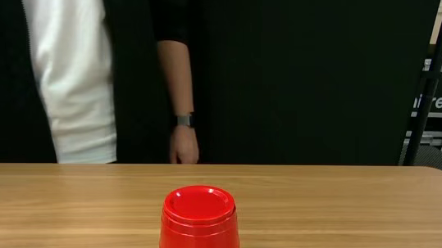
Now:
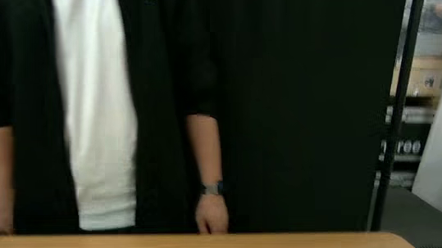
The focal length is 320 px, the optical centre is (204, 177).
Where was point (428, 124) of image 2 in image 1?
out of view
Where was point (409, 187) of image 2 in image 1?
[438, 146]
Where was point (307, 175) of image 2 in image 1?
[334, 115]
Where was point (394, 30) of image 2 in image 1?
out of view
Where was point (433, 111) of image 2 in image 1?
out of view
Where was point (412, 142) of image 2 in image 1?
out of view
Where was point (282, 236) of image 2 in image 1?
[308, 167]
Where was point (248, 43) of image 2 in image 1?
out of view
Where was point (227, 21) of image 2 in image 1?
out of view
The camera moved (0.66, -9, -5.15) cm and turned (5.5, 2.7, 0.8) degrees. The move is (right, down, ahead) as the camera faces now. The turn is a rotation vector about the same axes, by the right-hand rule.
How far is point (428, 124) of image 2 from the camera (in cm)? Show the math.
Match in image 1: out of view, so can't triangulate
Depth by eye: about 208.0 cm
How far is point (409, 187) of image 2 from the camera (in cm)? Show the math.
Match in image 1: (438, 146)
Lens distortion: small
With the camera's turn undone = (438, 146) rotated by (-5.5, -2.7, -0.8) degrees = (414, 174)
Shift in y = 174 - 187 = -13 px
Pixels from centre = 174 - 177 = -3 px
Depth = (focal length * move down - pixels from centre * move ahead) / shift = (320 * (-9) - (-3) * (-5.15)) / (-13) = (-2880 - 15.45) / (-13) = -2895.45 / (-13) = 222.7 cm
